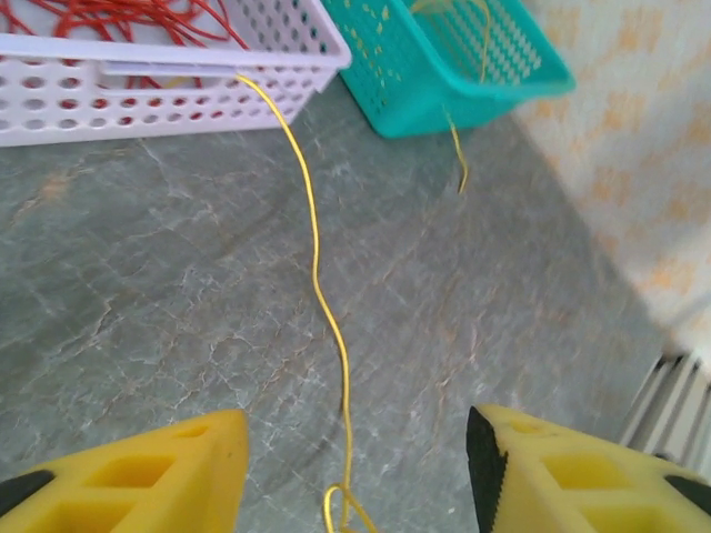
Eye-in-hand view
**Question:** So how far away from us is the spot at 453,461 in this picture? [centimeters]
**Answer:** 30

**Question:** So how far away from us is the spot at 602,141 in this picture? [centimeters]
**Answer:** 59

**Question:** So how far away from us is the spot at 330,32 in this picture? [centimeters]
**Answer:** 30

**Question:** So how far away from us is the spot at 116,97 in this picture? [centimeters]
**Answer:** 23

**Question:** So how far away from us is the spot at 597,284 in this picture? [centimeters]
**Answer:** 52

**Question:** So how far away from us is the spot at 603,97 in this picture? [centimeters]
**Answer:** 57

